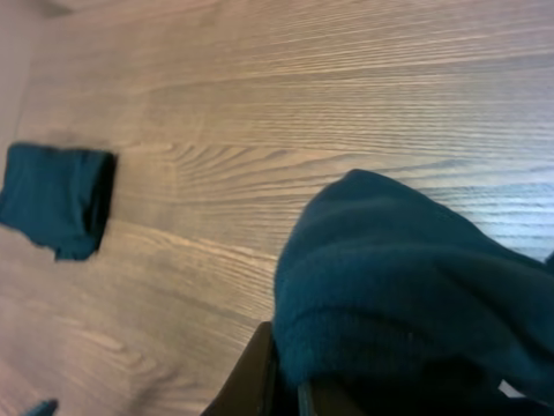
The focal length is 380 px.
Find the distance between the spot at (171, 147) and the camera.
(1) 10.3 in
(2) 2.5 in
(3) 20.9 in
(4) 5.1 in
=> (3) 20.9 in
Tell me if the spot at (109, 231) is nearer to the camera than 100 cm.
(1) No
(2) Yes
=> (2) Yes
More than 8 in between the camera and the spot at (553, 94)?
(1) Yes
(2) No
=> (1) Yes
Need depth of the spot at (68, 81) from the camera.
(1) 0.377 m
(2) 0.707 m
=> (2) 0.707 m
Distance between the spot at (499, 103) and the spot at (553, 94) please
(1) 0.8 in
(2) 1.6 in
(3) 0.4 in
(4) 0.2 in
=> (2) 1.6 in
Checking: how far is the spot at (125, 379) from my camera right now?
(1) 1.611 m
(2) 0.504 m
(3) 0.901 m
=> (2) 0.504 m
